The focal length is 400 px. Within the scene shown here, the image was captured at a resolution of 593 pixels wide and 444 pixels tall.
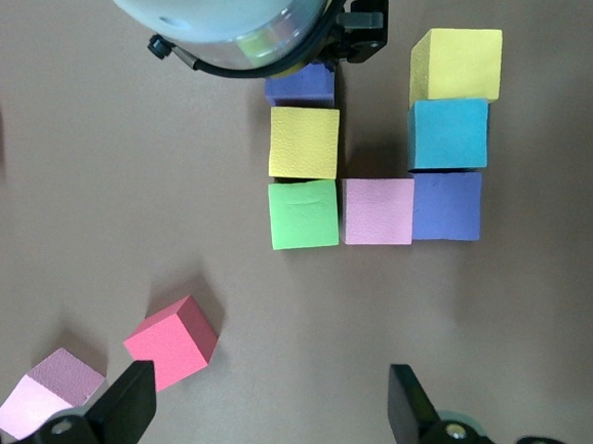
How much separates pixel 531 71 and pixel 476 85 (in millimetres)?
102

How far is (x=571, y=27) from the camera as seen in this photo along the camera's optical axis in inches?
15.59

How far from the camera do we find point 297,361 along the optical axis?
0.436 meters

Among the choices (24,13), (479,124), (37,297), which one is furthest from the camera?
(37,297)

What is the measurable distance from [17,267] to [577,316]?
611 mm

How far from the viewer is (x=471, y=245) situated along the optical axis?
0.421 meters

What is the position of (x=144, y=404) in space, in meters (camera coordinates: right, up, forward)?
(-0.054, -0.065, 0.139)

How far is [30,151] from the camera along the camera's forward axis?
409 mm

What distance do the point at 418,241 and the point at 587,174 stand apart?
0.188m

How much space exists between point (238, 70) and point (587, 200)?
40.0 cm

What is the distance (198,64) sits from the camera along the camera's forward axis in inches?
7.96

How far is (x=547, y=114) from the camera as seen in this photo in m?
0.405

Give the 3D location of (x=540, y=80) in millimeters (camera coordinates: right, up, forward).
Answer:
(246, 143, 402)

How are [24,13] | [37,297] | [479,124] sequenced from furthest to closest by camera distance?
[37,297] → [24,13] → [479,124]

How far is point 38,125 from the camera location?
406 mm

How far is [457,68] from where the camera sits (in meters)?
0.346

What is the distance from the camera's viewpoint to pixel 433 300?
0.428 m

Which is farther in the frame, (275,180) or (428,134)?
(275,180)

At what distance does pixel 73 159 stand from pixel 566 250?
1.735 ft

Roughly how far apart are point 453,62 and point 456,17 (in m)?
0.083

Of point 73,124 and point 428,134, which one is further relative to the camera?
point 73,124

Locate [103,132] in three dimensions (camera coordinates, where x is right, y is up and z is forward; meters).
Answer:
(-0.197, 0.091, 0.407)

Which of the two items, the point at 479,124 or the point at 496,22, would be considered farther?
the point at 496,22
